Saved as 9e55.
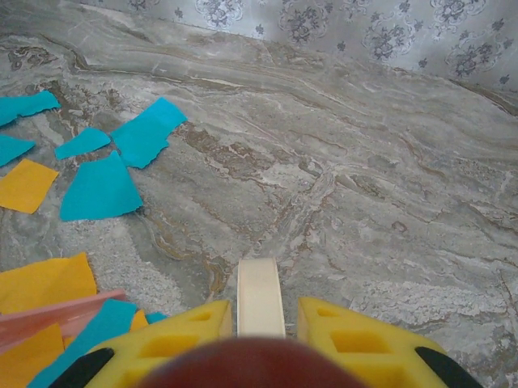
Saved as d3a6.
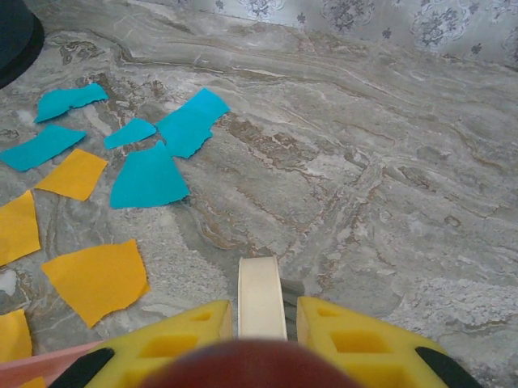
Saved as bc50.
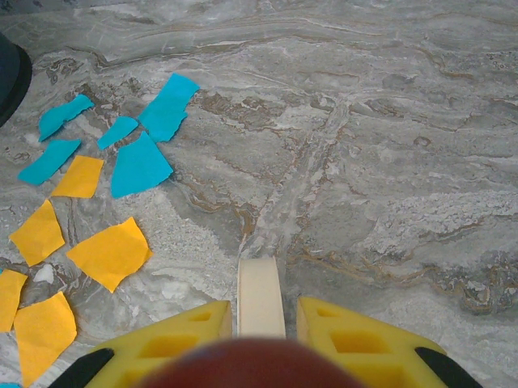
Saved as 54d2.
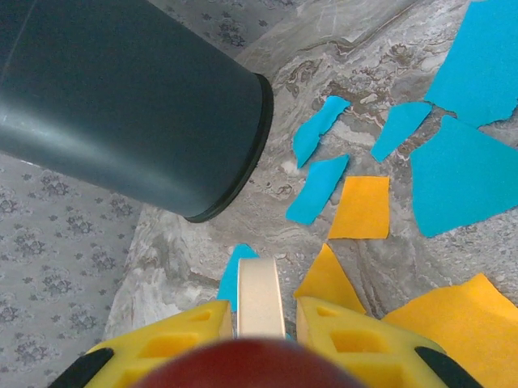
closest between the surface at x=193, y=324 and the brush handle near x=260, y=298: the surface at x=193, y=324
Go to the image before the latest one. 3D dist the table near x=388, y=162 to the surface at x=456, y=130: 7.2 cm
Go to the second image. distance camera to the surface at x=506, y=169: 32.1 cm
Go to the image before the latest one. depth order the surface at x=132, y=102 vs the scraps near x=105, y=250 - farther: the surface at x=132, y=102
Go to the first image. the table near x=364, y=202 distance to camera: 31.5 cm
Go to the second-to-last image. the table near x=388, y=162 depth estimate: 28.9 cm
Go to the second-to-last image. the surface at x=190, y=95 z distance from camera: 36.8 cm
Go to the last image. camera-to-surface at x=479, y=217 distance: 17.5 cm
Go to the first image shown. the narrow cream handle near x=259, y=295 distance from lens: 9.6 cm
